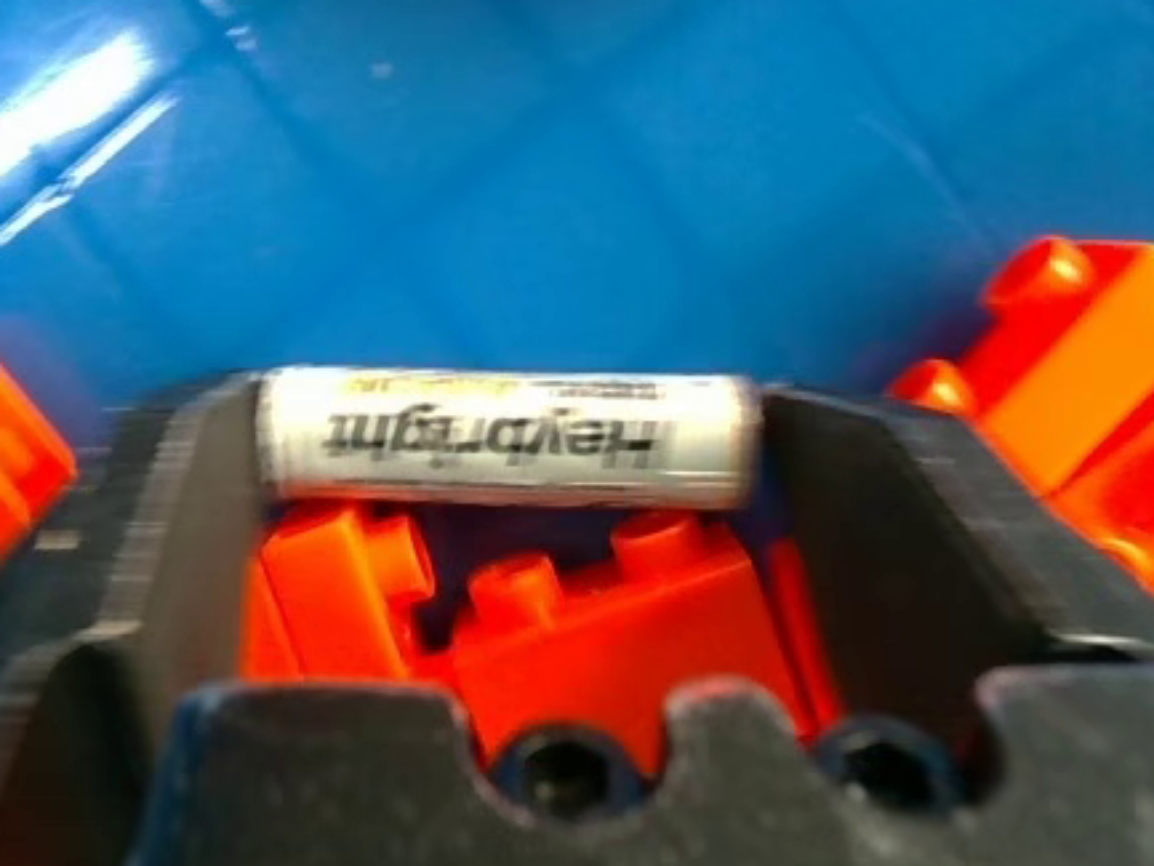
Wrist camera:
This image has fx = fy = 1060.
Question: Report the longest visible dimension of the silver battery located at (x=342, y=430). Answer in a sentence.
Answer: Tip to tip, the silver battery located at (x=342, y=430) measures about 4.9 cm.

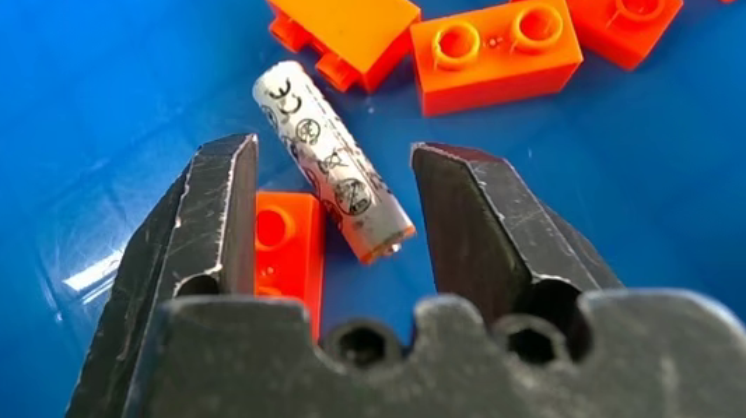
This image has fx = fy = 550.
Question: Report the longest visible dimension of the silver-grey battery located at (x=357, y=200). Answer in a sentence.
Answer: Tip to tip, the silver-grey battery located at (x=357, y=200) measures about 5.0 cm.

